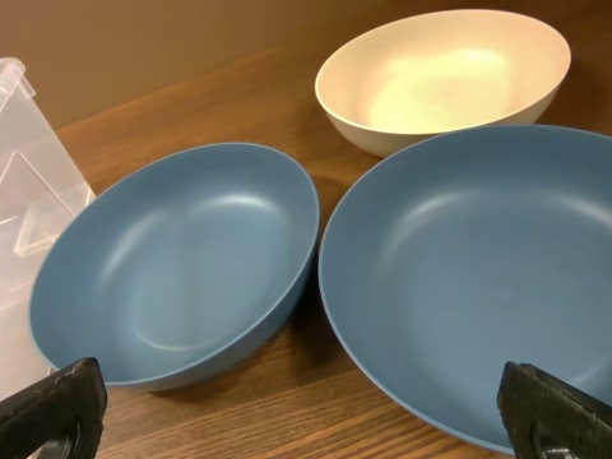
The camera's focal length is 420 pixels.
[INFO] TCP lateral offset to the container located at [0, 191]: 214 mm to the left
[INFO] TCP lateral offset to the blue bowl located at [170, 282]: 108 mm to the left
[INFO] the container located at [0, 191] depth value: 279 mm
[INFO] the blue bowl located at [170, 282] distance to camera: 311 mm
